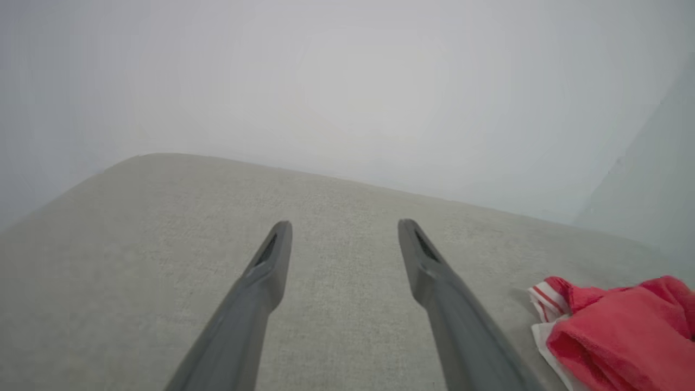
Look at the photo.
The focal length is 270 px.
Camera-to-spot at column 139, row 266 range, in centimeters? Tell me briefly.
About 22.1 centimeters.
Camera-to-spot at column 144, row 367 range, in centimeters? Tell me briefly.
About 16.1 centimeters.
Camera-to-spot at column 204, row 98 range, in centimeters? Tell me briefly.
About 49.1 centimeters.
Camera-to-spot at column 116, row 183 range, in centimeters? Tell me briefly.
About 31.9 centimeters.
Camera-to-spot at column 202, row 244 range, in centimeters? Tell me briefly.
About 24.9 centimeters.
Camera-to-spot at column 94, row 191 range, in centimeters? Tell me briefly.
About 30.3 centimeters.
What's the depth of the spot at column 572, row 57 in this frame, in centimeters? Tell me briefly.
Approximately 46.4 centimeters.
